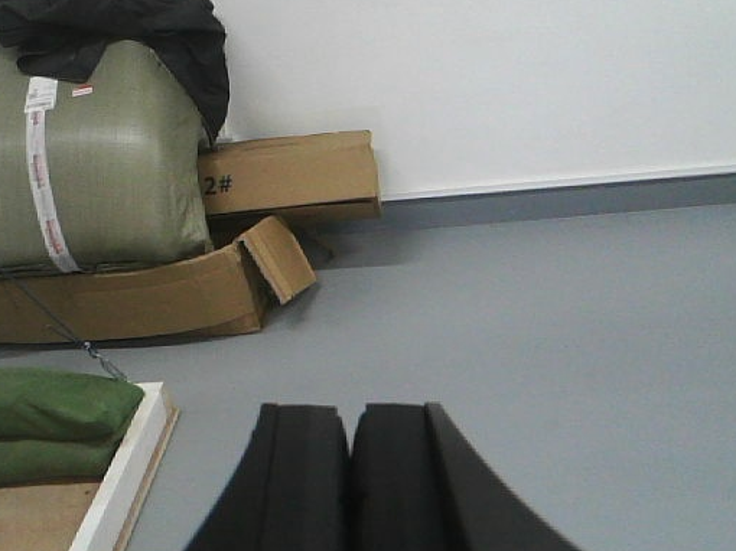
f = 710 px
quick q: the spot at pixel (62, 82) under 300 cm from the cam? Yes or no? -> Yes
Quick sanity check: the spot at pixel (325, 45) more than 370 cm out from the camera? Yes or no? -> No
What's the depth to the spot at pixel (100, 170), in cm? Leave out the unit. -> 165.4
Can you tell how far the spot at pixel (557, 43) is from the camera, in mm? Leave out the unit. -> 2022
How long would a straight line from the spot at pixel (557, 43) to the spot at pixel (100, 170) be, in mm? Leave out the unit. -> 1276
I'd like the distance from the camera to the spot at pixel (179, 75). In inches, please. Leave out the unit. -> 72.8
